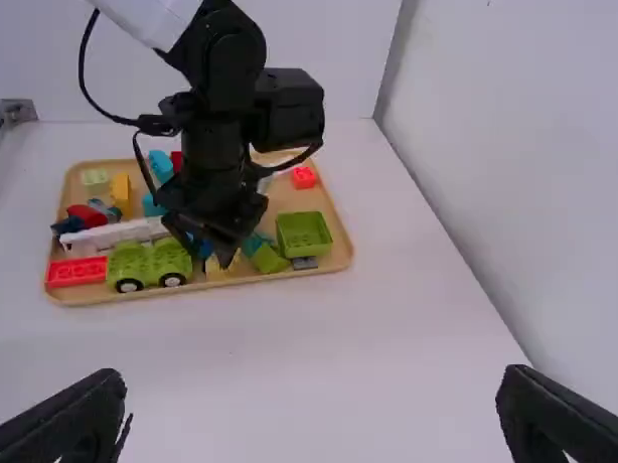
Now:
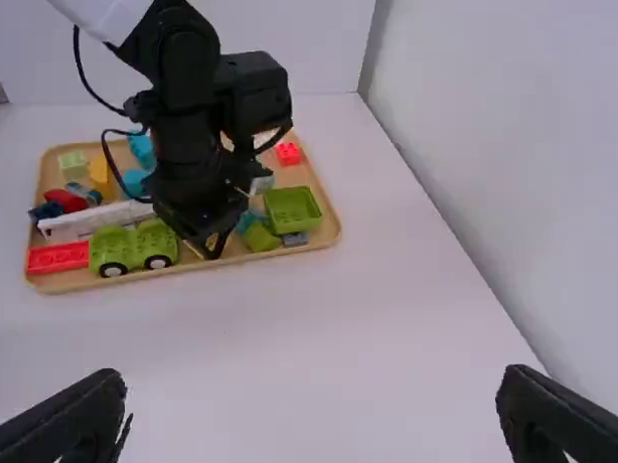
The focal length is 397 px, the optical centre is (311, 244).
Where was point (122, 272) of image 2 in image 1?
[137, 288]
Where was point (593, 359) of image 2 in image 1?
[607, 397]
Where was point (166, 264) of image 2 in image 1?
[180, 282]
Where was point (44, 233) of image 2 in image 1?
[65, 247]
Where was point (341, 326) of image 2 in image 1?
[350, 351]
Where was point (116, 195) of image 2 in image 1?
[134, 213]
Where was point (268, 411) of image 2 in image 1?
[274, 434]
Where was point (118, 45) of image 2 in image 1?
moved
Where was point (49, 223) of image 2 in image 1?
[70, 238]
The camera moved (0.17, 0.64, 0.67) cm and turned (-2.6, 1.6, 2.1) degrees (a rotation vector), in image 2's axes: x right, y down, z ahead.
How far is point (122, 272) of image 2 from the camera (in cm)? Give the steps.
In image 1: (137, 288)
Lens distortion: small
Without the rotation = (137, 288) rotated by (2.6, -1.6, -2.1) degrees = (126, 277)
Disparity in y = 277 - 272 = 5 px, too small to triangulate
Estimated depth ~ 44.6 cm
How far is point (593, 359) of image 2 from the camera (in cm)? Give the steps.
In image 1: (607, 397)
Lens distortion: small
Without the rotation = (607, 397) rotated by (2.6, -1.6, -2.1) degrees = (591, 364)
Disparity in y = 364 - 359 = 5 px, too small to triangulate
Estimated depth ~ 41.8 cm
